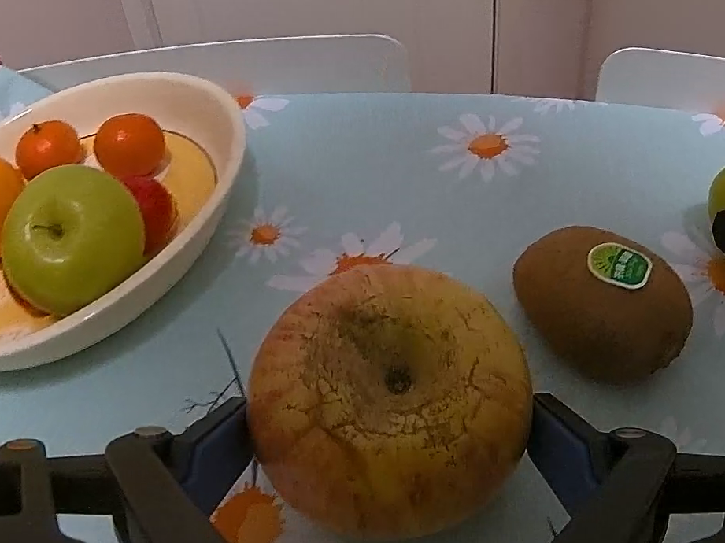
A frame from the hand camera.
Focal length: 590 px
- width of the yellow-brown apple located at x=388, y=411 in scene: 64 mm
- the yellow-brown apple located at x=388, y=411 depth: 121 mm
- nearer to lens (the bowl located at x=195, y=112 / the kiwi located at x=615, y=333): The kiwi
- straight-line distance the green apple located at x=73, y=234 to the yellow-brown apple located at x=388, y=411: 123 mm
